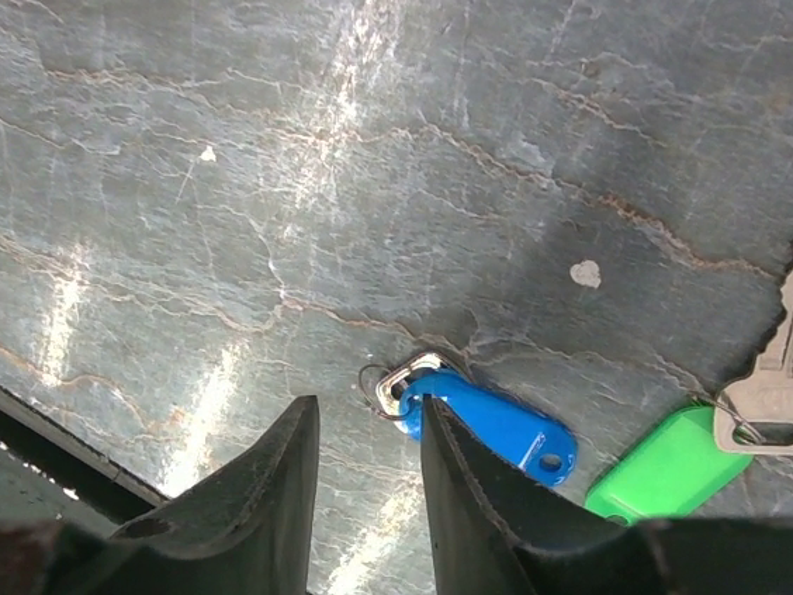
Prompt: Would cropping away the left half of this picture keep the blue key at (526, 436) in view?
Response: yes

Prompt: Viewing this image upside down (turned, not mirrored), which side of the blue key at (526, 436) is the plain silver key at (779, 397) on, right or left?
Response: left

